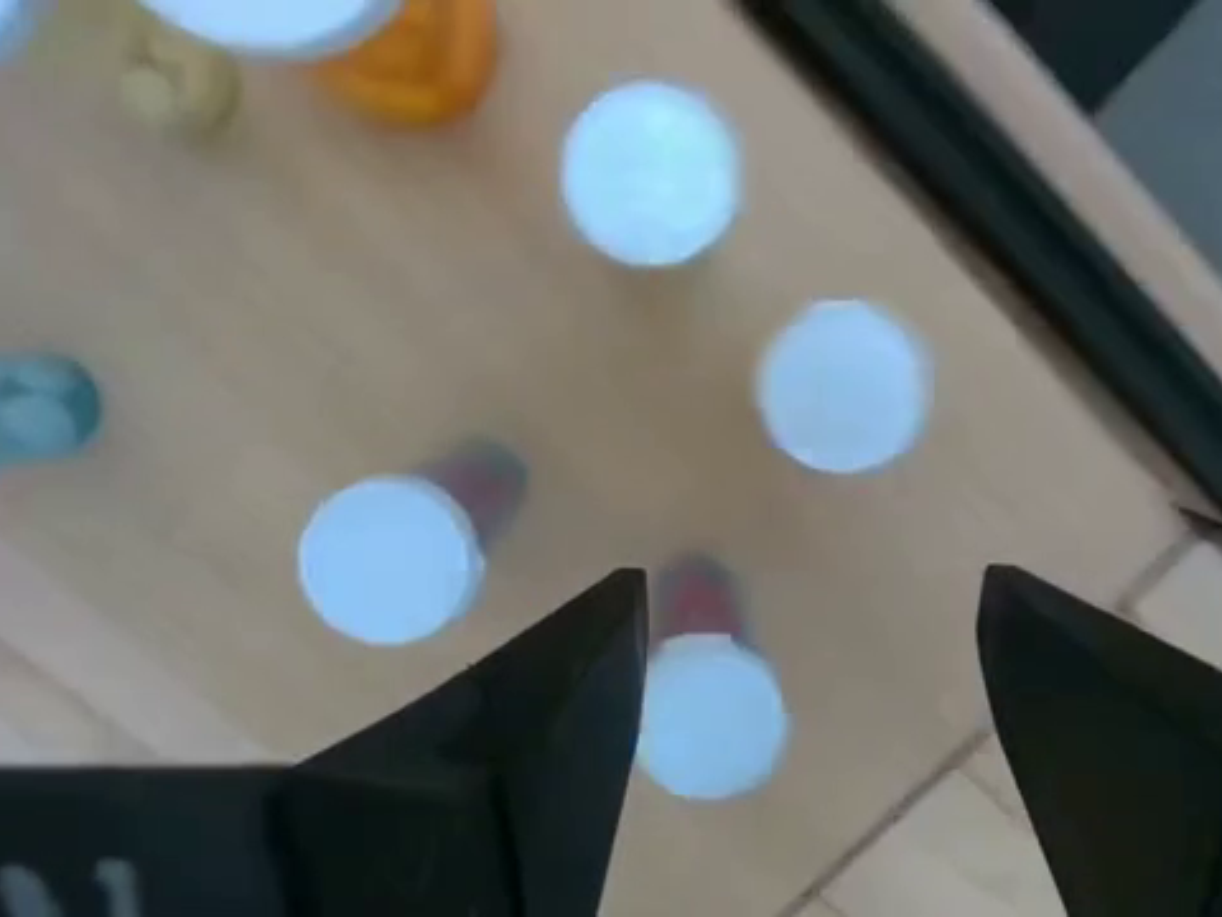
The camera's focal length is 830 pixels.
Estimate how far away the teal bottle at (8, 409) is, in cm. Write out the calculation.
Actual span: about 2.2 cm
Edges: (8, 355), (8, 464)
Apparent span = 464 - 355 = 109 px
Distance = focal length * actual span / apparent span = 830 * 2.2 / 109 = 16.8 cm
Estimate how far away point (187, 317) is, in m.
0.18
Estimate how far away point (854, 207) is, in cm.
18.4
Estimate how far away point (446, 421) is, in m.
0.19
